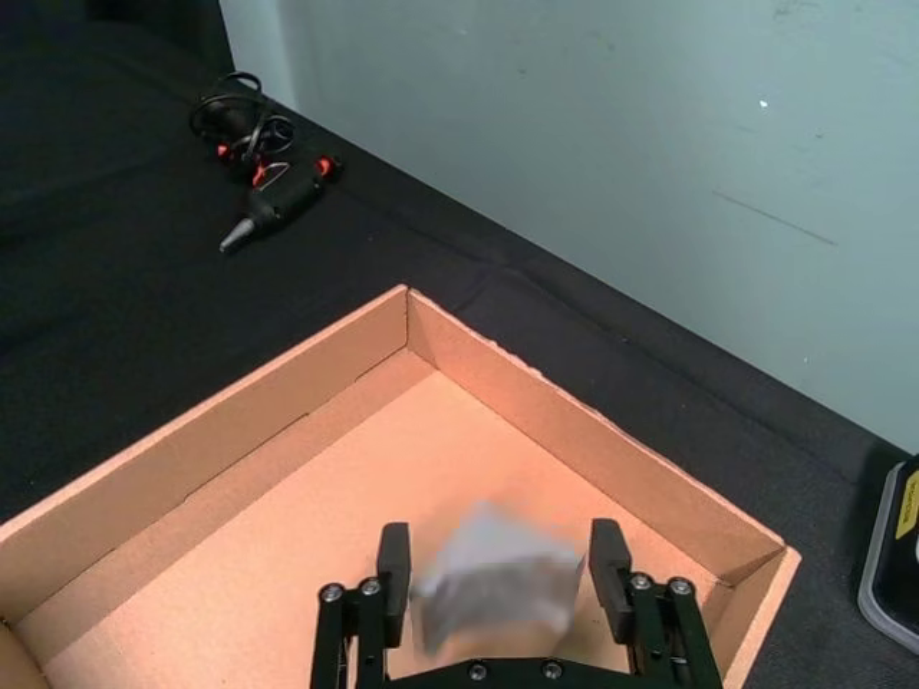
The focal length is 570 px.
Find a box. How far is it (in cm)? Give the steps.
Position in the image: (170, 570)
Edge pixels: (65, 488), (705, 488)
Size in the image = 705 − 65 = 640 px
Actual size ≈ 23.1 cm
Depth = focal length × actual size ÷ size in the image = 570 × 23.1 ÷ 640 = 20.6 cm
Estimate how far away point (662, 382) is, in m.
0.30
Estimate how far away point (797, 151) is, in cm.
48.8
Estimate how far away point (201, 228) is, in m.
0.36
